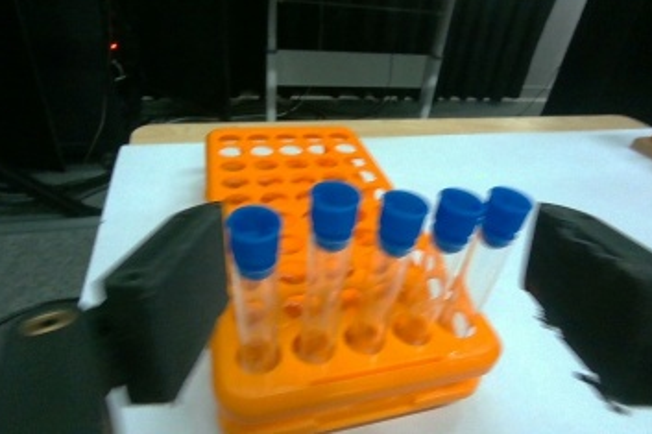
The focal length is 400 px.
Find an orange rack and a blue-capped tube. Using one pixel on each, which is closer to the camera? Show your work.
Orange rack: pixel (266, 161), depth ≈ 29.6 cm
Blue-capped tube: pixel (335, 196), depth ≈ 12.7 cm
Comparison: 12.7 < 29.6
Closer to the camera: blue-capped tube
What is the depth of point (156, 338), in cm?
6.4
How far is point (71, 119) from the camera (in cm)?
123.5
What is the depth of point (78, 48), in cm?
117.3
